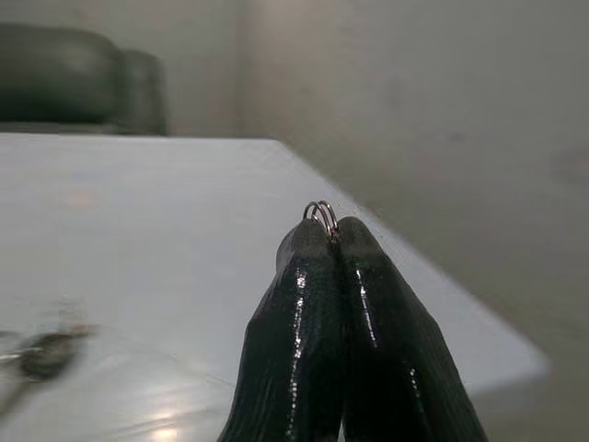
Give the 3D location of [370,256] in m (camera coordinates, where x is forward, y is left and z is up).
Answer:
(0.074, -0.015, -0.008)

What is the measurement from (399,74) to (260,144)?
0.34 meters

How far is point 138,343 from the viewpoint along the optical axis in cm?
26.1

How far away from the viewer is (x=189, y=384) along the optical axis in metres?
0.24

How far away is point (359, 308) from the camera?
0.213 feet

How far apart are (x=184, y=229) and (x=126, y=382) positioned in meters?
0.22

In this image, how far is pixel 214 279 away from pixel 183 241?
3.26 inches

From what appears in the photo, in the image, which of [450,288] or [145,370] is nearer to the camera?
[145,370]

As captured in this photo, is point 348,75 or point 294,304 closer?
point 294,304

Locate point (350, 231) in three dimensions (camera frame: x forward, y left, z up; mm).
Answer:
(86, -13, -3)

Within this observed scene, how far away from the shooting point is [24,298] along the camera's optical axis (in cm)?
28.8

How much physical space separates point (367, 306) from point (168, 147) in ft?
2.72

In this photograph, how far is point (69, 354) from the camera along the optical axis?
244 millimetres

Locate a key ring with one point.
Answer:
(320,211)

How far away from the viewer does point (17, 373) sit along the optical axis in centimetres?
22.8

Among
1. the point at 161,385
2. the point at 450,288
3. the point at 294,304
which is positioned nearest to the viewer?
the point at 294,304

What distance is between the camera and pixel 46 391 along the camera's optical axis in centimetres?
22.0

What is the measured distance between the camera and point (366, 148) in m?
0.81
